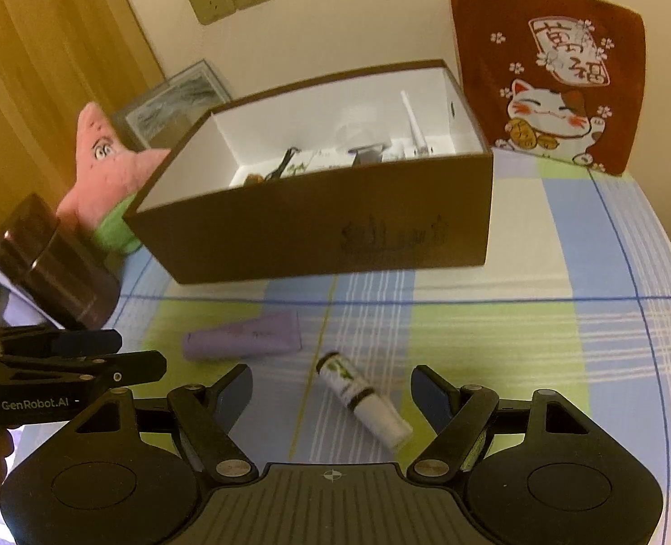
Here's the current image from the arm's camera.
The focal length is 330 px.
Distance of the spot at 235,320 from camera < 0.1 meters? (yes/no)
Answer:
No
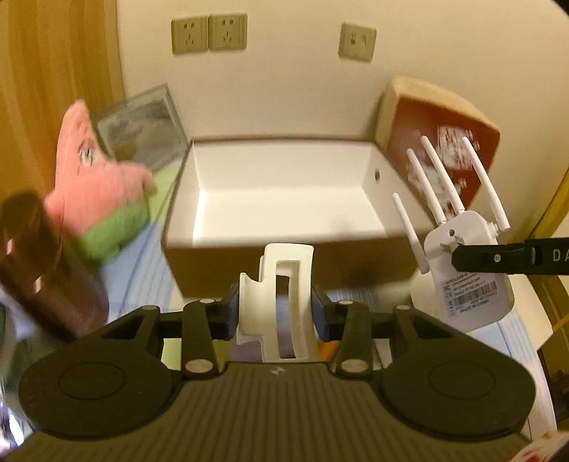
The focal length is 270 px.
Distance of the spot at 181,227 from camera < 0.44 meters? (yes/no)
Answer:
Yes
